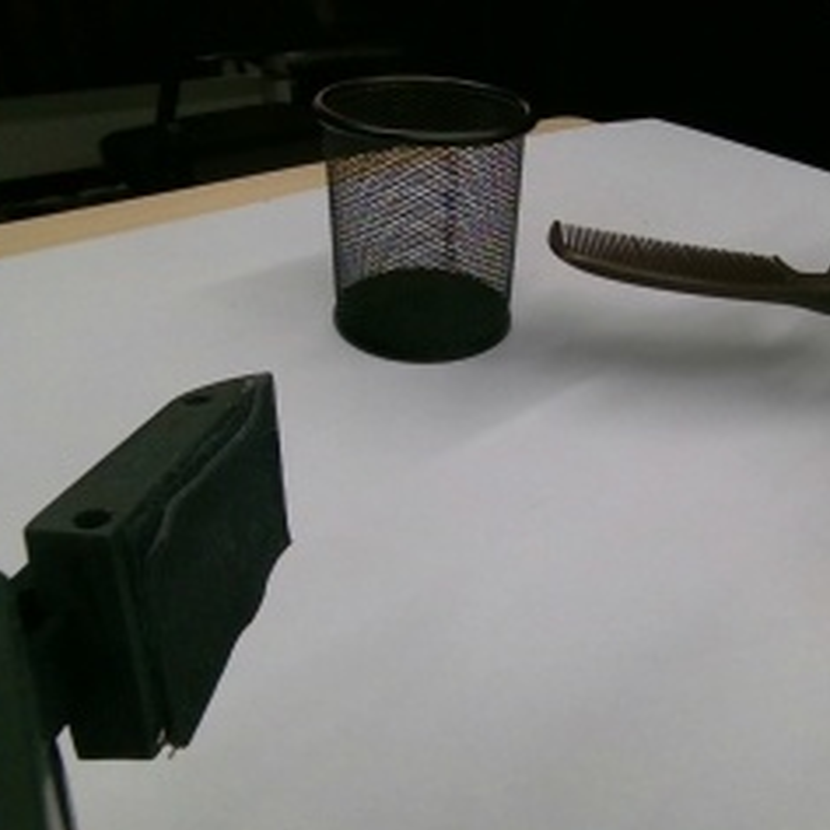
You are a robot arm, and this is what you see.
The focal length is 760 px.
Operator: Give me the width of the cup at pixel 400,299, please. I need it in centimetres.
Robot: 7.6 cm
